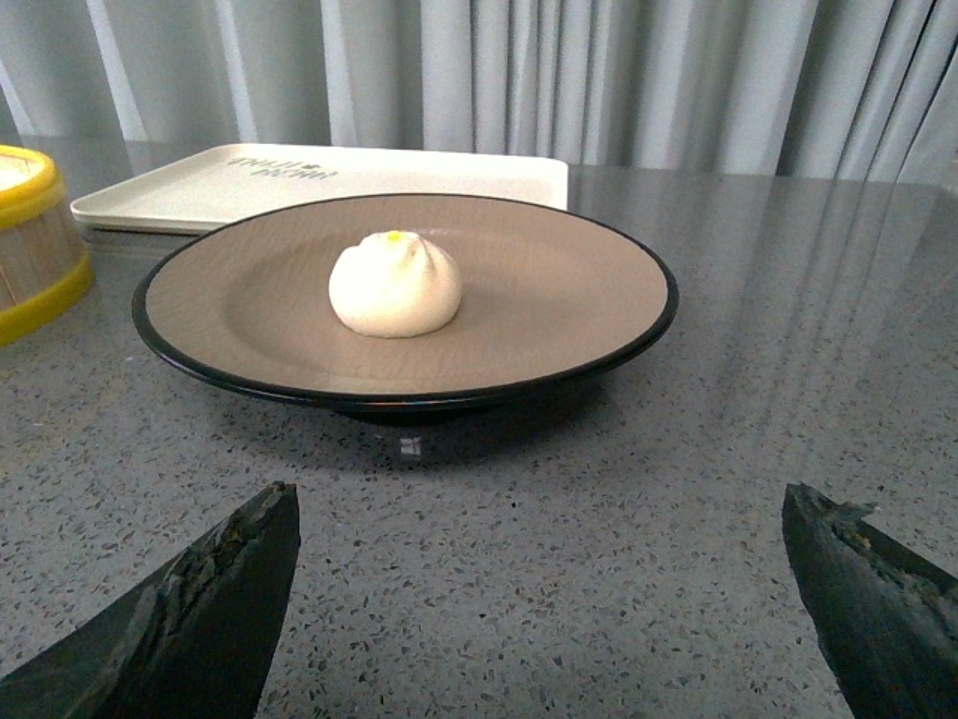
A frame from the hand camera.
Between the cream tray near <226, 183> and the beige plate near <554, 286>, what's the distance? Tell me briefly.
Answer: Just about 16.5 inches.
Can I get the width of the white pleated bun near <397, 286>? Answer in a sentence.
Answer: I'd estimate 2.3 inches.
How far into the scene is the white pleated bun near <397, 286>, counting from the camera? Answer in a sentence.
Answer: It's roughly 9.6 inches from the lens.
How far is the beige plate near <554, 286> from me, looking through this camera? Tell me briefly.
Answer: 11.6 inches.
